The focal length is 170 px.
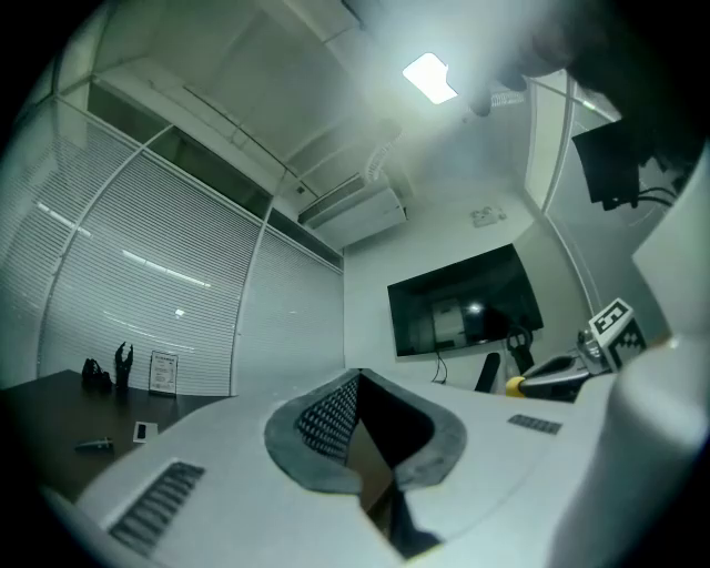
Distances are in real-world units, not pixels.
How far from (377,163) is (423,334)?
5.221 feet

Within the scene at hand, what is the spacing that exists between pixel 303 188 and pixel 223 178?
99.1 centimetres

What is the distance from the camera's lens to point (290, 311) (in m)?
1.53

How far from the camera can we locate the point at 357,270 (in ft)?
7.90

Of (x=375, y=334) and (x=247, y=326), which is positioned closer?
(x=247, y=326)

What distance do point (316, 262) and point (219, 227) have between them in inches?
45.01

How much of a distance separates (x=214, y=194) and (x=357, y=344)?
2124 mm

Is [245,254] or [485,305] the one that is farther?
[245,254]

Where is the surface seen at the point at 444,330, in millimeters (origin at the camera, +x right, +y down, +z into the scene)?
(735, 387, 1320)

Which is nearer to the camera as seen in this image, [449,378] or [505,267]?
[505,267]

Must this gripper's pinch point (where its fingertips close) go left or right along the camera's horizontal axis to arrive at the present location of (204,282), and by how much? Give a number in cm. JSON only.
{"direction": "left", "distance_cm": 109.1}

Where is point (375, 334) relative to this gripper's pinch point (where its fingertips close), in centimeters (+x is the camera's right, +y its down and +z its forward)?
(19.0, 52.6, 179.1)

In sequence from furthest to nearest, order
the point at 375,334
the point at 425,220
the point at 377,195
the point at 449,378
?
the point at 425,220 → the point at 375,334 → the point at 377,195 → the point at 449,378

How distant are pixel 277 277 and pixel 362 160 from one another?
184.3cm

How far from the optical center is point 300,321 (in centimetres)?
160.1

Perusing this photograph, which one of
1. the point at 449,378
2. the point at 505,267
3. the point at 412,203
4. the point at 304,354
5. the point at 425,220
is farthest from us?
the point at 412,203

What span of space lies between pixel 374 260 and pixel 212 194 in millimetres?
1983

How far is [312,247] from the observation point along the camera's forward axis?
6.768 feet

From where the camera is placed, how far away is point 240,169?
50.30 inches

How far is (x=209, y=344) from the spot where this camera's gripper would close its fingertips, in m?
1.30

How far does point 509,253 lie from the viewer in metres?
1.13

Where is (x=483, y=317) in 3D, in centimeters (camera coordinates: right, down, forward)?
(100.2, 26.5, 115.6)

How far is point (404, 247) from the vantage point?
7.072 feet

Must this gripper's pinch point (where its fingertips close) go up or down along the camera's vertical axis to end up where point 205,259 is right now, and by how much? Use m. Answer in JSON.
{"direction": "up", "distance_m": 0.243}

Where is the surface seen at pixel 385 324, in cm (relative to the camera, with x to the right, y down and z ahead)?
(31.1, 45.7, 188.8)

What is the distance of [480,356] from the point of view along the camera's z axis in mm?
1212

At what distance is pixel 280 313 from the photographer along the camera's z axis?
1.43 meters
